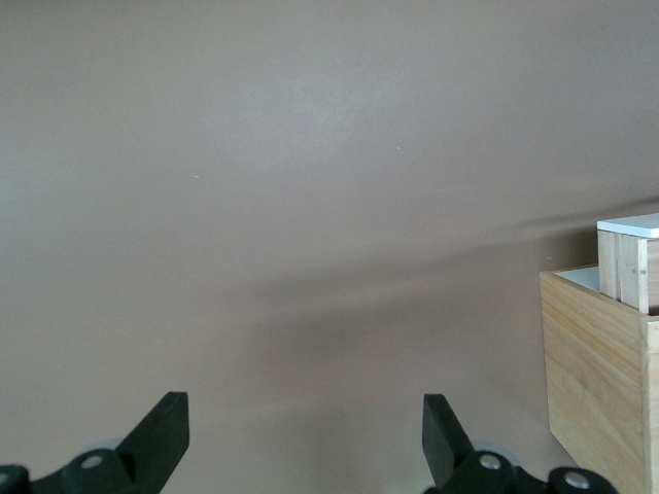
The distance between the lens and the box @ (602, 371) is 45.1 cm.
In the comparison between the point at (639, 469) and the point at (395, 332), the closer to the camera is the point at (639, 469).
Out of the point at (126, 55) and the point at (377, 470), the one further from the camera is the point at (377, 470).
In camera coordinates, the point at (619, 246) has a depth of 42.0 cm.
